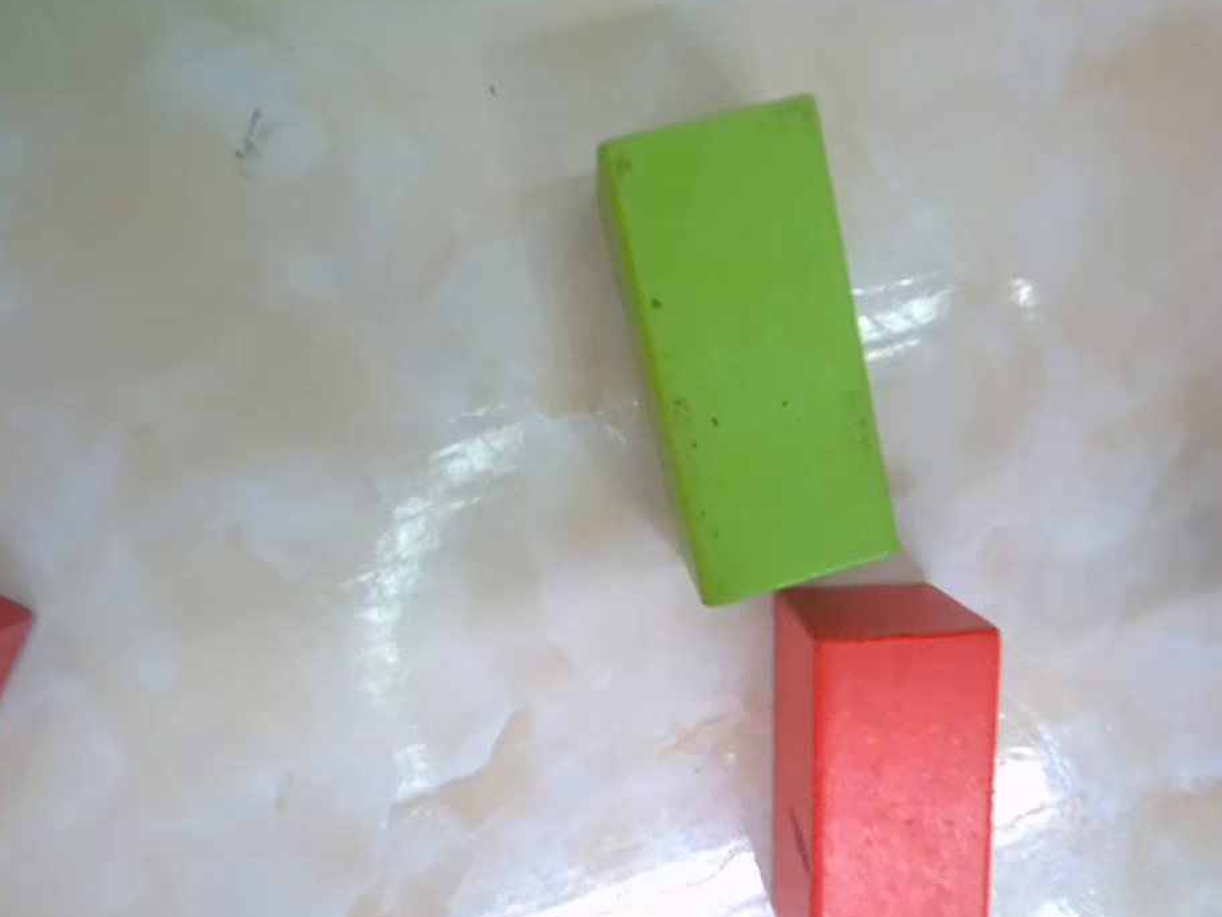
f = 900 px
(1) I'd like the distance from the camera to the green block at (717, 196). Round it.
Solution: Around 12 cm
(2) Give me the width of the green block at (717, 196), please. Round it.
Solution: Around 3 cm
